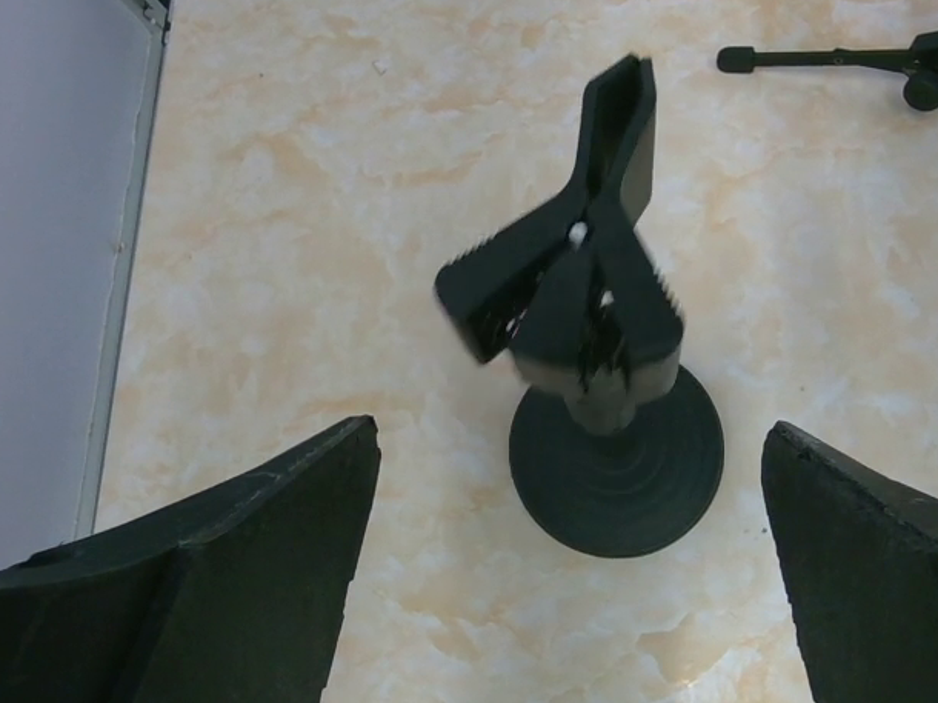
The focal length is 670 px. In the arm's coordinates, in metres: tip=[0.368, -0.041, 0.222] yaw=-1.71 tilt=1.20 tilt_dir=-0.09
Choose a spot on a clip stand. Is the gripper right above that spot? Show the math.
Clip stand: at (598, 313)
Spot straight below the gripper: (612, 514)
Gap right in the image ≈ 0.010 m (measured parallel to the ground, though from here the point appears left of the landing spot)
Gap up in the image ≈ 0.021 m
Image right, in the arm's axes = (cos(yaw), sin(yaw)) = (cos(-1.71), sin(-1.71)) = (-0.139, -0.990)
Image up, in the arm's axes = (-sin(yaw), cos(yaw)) = (0.990, -0.139)
Move = gap right * image right + gap up * image up = 0.010 * (-0.139, -0.990) + 0.021 * (0.990, -0.139) = (0.019, -0.013) m
Goal = tip + move = (0.368, -0.041) + (0.019, -0.013) = (0.387, -0.054) m
Distance to move = sqrt(0.019^2 + (-0.013)^2) = 0.023 m
Lined up (within 0.02 m)? 0.023 >= 0.02, so no
